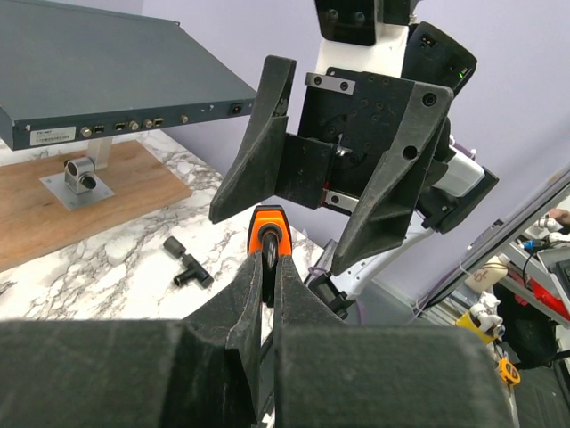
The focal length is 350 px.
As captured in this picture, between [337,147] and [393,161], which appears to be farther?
[337,147]

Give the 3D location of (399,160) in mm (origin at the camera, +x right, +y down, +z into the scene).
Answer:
(63, -33, 195)

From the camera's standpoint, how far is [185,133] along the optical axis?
3.340 feet

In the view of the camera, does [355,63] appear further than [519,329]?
No

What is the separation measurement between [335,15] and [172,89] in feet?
1.33

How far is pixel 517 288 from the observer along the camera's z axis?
1.26 metres

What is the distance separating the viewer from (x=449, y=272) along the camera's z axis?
0.88 metres

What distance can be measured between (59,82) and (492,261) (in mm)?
1157

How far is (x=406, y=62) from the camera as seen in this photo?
0.885ft

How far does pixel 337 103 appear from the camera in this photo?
243 mm

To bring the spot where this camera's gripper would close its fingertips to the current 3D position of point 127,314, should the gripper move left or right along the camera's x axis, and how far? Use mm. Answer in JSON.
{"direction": "left", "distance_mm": 265}

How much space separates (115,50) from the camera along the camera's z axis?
1.834ft

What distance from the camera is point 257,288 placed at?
0.10m

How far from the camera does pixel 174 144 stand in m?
0.99

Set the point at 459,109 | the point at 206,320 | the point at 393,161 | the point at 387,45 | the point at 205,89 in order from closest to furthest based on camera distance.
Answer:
the point at 206,320
the point at 393,161
the point at 387,45
the point at 205,89
the point at 459,109

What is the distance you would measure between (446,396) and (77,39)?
0.67m

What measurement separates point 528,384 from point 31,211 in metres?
2.77

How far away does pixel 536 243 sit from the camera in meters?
1.30

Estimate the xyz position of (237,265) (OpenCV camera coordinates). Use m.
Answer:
(-0.111, 0.104, 0.778)

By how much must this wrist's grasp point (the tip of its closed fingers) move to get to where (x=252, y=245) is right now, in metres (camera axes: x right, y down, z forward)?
(-0.009, -0.006, 0.009)

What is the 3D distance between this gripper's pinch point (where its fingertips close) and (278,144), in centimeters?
12.2

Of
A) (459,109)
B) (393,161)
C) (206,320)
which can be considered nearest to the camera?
(206,320)

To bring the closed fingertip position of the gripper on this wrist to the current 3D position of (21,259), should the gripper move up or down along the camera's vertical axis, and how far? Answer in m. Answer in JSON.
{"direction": "down", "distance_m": 0.048}

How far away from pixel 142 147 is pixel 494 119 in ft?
2.69

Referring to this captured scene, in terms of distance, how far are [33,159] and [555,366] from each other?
10.650ft

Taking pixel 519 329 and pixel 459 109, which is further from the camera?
pixel 519 329

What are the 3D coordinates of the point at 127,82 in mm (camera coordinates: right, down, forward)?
(-234, -199, 508)
